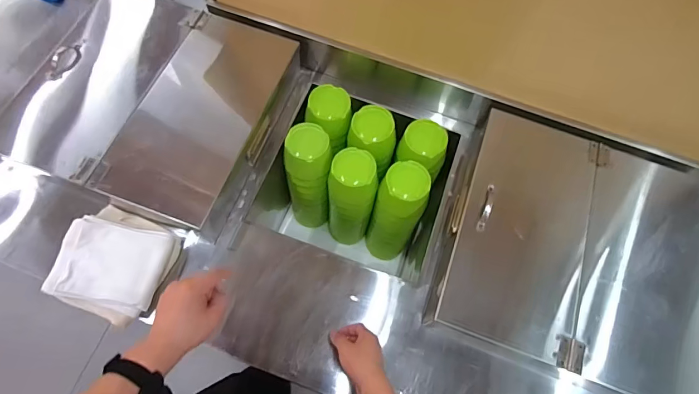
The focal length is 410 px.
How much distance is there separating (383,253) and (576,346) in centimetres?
51.7

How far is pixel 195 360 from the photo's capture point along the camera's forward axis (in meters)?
0.789

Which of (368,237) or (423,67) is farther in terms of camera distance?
(368,237)

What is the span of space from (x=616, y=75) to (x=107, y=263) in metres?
0.934

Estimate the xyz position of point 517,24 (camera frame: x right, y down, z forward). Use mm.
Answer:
(303, -310, 739)

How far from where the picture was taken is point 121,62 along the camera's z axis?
1.872m

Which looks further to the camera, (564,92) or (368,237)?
(368,237)

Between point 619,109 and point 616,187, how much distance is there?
0.928 meters

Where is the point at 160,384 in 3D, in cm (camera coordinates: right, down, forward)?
(-23.4, 23.2, 50.6)

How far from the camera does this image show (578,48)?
2.334ft

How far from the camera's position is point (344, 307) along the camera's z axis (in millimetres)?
746

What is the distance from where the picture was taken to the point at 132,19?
1.724m

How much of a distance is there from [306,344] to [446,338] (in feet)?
0.834

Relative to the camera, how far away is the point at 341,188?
2.872ft

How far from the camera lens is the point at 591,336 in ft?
5.252

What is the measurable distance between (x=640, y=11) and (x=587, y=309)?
1407mm

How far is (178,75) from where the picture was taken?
809 mm

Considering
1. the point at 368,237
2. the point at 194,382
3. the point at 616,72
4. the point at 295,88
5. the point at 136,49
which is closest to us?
the point at 616,72

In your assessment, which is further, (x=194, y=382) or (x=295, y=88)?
(x=295, y=88)

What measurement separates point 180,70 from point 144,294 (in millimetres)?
434

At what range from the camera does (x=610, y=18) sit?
65.3 cm

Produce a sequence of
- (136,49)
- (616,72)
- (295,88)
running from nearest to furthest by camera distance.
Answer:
(616,72), (295,88), (136,49)

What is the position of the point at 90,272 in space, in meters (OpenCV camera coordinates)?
(-0.441, 0.128, 0.697)
